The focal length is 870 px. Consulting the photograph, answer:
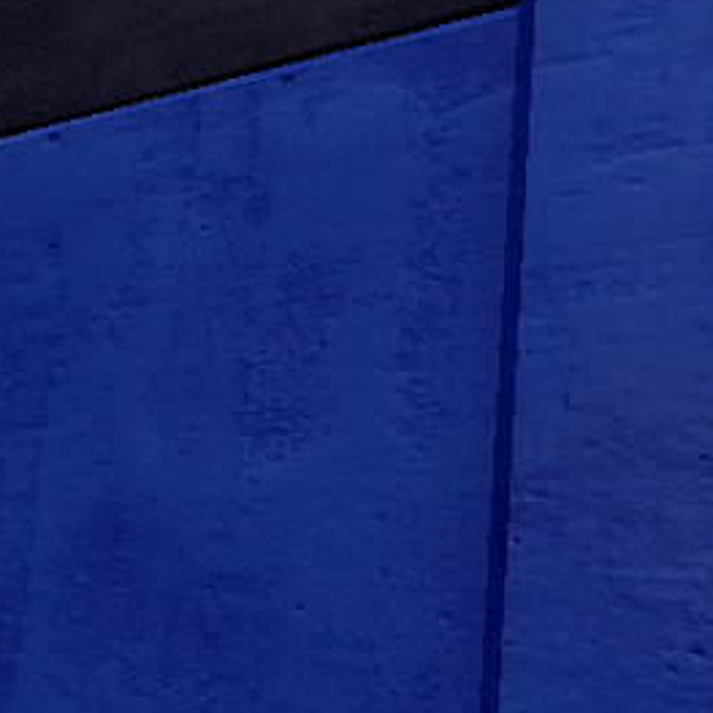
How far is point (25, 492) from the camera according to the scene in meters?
3.00

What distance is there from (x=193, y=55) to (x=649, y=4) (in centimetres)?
178

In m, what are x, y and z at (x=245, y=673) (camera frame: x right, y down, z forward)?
(-0.33, 0.95, 2.45)

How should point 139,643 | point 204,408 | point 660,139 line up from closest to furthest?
point 660,139, point 139,643, point 204,408

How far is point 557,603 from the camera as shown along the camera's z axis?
1752 millimetres

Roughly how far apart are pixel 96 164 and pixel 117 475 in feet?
4.14

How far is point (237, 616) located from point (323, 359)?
0.84 metres

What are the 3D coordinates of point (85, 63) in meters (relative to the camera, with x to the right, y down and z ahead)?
(-1.10, -1.12, 3.64)

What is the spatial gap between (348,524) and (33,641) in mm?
1206

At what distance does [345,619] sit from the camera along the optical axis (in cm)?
241

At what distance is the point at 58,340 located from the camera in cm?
319

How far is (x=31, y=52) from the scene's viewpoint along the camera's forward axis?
379cm

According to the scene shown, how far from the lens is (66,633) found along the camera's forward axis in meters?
2.73

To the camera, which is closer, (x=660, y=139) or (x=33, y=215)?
(x=660, y=139)

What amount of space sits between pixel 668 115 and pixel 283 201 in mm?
1317

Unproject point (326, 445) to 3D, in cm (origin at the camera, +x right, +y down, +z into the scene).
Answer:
(-10, 29, 263)

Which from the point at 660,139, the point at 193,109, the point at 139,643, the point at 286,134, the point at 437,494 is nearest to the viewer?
the point at 660,139

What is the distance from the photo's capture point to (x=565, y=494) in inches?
72.1

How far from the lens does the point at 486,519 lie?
7.80ft

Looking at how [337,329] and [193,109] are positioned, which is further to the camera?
[193,109]

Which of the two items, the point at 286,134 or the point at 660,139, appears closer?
the point at 660,139

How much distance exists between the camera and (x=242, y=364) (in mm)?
2852

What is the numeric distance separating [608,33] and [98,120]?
204 centimetres
